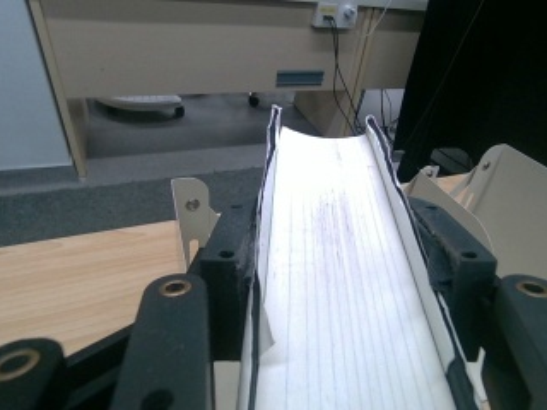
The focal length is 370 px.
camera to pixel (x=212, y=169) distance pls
1.68m.
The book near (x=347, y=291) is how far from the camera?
0.09m.
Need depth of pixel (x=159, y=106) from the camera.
1.92m.
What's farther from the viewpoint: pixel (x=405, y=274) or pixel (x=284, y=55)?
Pixel (x=284, y=55).
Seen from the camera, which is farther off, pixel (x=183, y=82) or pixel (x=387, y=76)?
Pixel (x=387, y=76).
